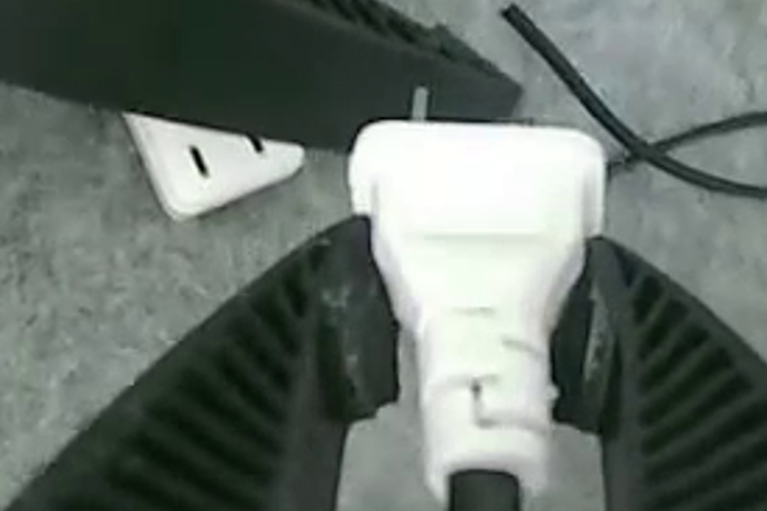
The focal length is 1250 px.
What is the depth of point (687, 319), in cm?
11.4
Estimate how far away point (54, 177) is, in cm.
26.9
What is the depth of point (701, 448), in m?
0.10
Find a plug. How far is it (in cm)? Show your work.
Position in the image: (475, 213)
Edge pixels: (478, 124), (478, 470)
Apparent size = 470 − 124 = 346 px
Actual size ≈ 3.4 cm
Distance = focal length × actual size / apparent size = 1250 × 3.4 / 346 = 12.3 cm
